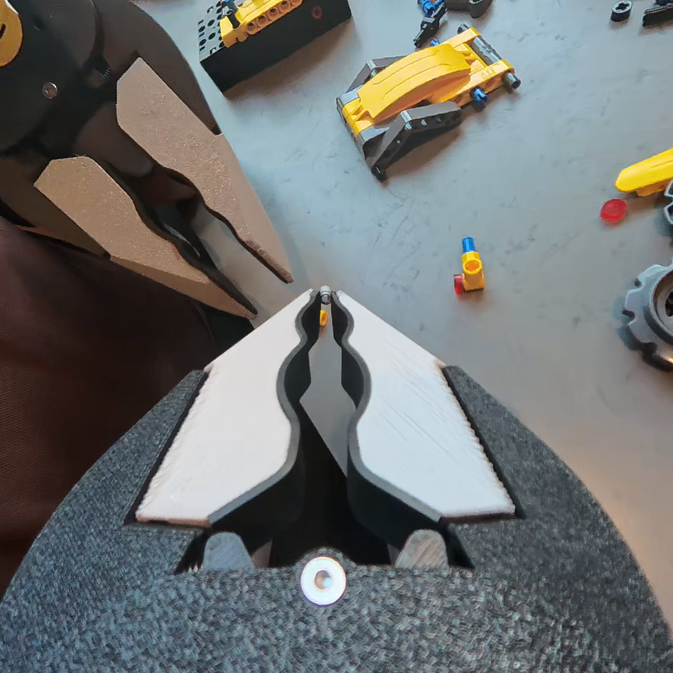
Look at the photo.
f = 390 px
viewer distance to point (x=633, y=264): 15 cm
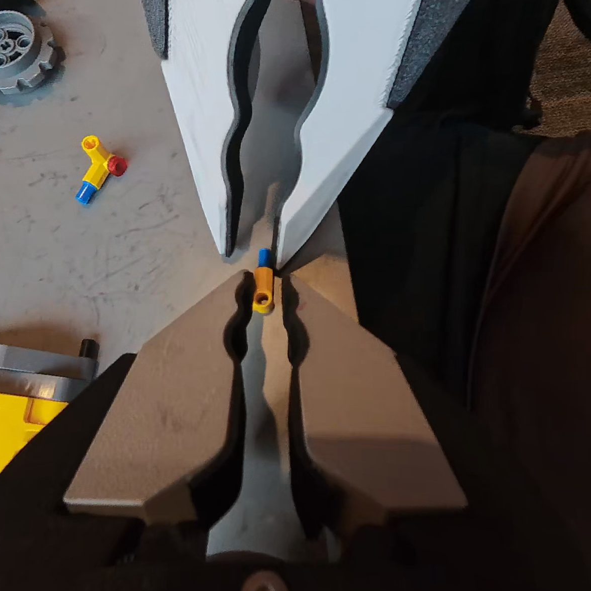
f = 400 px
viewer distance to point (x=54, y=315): 15 cm
